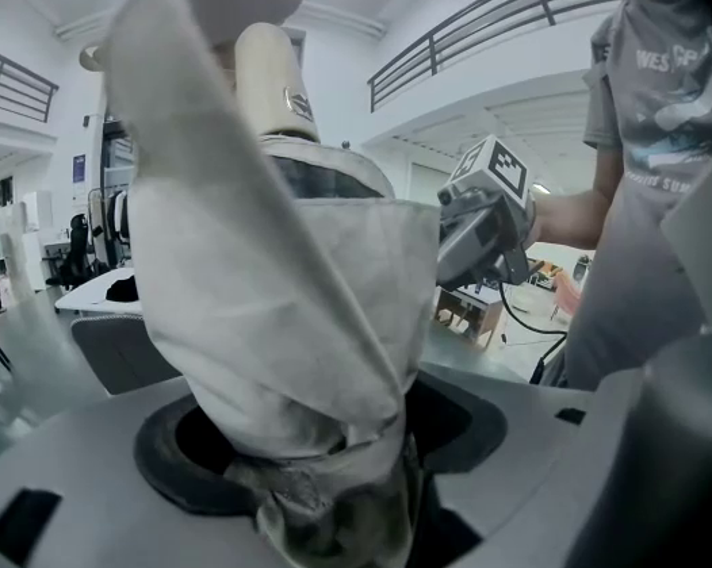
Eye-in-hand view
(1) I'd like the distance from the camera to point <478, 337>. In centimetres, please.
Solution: approx. 188.3 cm
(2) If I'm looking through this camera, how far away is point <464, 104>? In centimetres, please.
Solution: approx. 164.9 cm
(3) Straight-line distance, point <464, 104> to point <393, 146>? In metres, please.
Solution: approx. 1.787 m
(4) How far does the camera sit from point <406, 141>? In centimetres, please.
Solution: approx. 322.7 cm
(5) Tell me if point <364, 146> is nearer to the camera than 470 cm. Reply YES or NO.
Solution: YES
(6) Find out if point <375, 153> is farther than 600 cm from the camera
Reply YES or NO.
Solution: NO
